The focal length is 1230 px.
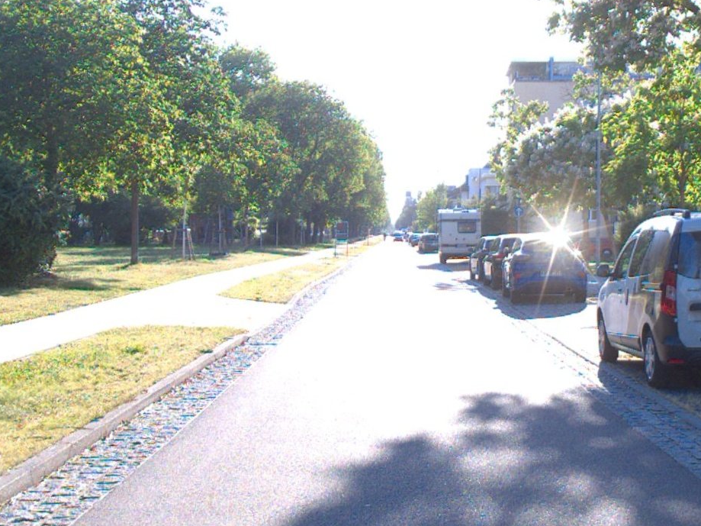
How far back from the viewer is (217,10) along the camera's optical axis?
39688 mm

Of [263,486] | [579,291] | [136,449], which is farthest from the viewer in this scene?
[579,291]

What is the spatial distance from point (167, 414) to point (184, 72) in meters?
28.1

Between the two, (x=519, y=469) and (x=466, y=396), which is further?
(x=466, y=396)

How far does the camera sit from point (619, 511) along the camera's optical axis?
6.82 metres

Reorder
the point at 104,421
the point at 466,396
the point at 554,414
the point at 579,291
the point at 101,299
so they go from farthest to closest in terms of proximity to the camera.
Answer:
the point at 579,291 > the point at 101,299 > the point at 466,396 > the point at 554,414 > the point at 104,421

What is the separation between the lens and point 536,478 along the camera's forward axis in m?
7.80

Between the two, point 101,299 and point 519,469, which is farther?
point 101,299

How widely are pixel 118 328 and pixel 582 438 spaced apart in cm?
1071

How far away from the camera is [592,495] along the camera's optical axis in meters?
7.34

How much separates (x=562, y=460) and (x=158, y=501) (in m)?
2.82

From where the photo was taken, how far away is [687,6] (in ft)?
92.2

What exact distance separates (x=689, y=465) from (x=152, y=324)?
1280 centimetres

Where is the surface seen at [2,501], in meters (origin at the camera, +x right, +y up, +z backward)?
(-1.99, -1.30, -7.24)

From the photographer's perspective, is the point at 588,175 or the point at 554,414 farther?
the point at 588,175

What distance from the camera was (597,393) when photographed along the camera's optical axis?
40.3 ft

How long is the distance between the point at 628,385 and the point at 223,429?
5.05 meters

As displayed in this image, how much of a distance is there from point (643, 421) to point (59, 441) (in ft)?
15.9

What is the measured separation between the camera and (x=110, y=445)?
9.44 m

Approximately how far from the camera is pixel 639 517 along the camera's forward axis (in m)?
6.79

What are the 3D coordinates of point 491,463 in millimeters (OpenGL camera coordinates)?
(946, -1280, -8249)

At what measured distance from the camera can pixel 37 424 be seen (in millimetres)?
9760

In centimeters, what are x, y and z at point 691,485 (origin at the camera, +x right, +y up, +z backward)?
(214, -133, -766)
